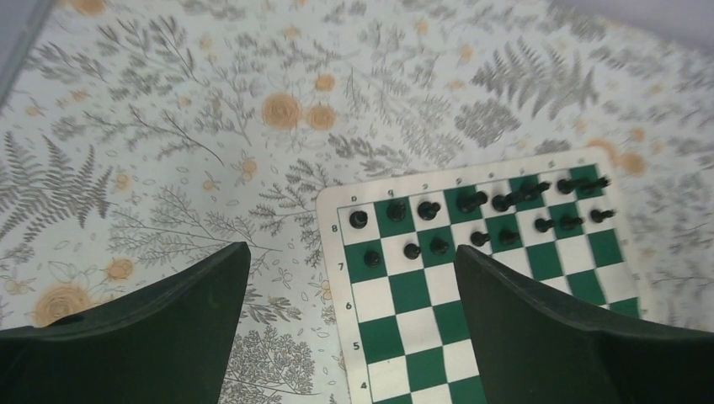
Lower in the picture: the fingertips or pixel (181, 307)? pixel (181, 307)
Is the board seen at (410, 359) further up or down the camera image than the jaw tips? down
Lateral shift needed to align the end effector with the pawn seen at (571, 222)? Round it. right: 9 inches
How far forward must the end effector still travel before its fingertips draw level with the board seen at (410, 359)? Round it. around 1 inch
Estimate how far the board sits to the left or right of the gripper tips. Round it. right: 2 inches
